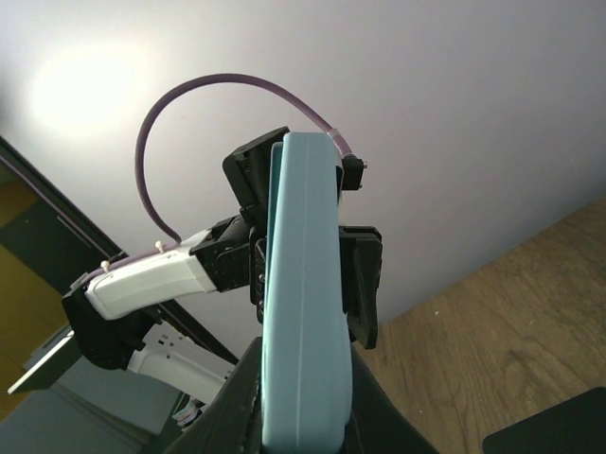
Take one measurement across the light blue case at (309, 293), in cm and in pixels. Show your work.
True size ≈ 1.3 cm
Edge pixels: (265, 293), (341, 293)
Size in the image = 341 - 265 = 76 px
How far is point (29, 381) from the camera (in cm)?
84.3
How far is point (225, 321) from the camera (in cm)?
87.1
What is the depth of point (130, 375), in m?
3.24
